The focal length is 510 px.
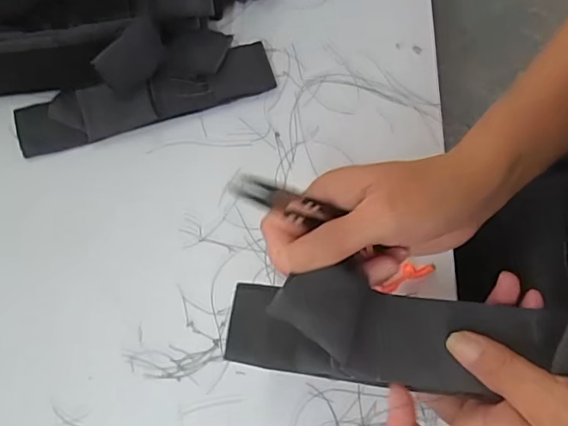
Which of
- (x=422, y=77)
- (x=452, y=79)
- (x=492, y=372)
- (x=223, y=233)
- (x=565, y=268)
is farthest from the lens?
(x=452, y=79)

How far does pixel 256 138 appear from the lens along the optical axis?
404 millimetres

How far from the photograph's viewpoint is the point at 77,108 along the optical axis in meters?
0.415

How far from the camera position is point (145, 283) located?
1.189 feet

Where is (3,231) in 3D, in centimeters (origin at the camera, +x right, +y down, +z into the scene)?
(-20.1, 1.3, 38.2)

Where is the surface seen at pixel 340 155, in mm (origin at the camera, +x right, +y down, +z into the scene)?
(45, -46, 403)

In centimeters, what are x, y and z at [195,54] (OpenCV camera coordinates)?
(-7.0, -12.7, 41.3)

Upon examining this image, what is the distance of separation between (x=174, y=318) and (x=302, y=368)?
13.1 cm

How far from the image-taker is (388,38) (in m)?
0.433

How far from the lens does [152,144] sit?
0.401 metres

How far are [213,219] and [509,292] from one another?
0.691ft

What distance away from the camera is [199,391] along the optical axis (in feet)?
1.102

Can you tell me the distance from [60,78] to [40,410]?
0.241m

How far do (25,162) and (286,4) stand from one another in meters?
0.250

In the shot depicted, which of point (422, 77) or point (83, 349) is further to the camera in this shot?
point (422, 77)

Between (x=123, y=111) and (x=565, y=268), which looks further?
(x=123, y=111)

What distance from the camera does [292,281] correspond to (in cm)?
24.0

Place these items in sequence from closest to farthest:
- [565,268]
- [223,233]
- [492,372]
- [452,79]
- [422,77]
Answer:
[492,372], [565,268], [223,233], [422,77], [452,79]

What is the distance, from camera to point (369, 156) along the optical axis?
405 mm

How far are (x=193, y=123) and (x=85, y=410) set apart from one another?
217 millimetres

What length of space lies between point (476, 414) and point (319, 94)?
10.70 inches

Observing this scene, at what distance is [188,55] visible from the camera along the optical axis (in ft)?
1.352
